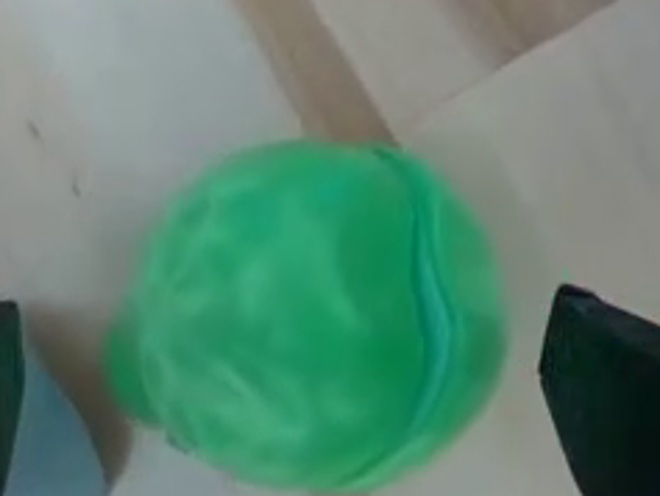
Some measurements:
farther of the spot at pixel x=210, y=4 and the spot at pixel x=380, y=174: The spot at pixel x=210, y=4
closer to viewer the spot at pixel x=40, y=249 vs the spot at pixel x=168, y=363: The spot at pixel x=168, y=363
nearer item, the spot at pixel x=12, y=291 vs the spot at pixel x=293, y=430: The spot at pixel x=293, y=430
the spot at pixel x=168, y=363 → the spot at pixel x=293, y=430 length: 2cm
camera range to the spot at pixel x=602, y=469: 10cm
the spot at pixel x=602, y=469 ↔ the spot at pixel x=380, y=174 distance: 4cm
